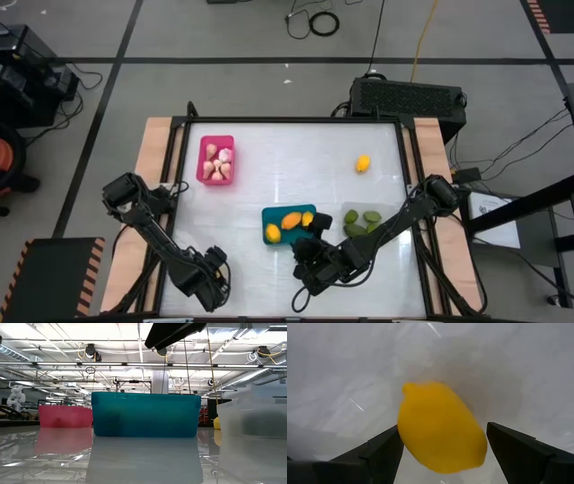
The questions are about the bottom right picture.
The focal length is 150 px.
[INFO] alignment offset from the tool axis to the yellow oval fruit at column 439, row 428: 0.5 cm left, 1.5 cm up.
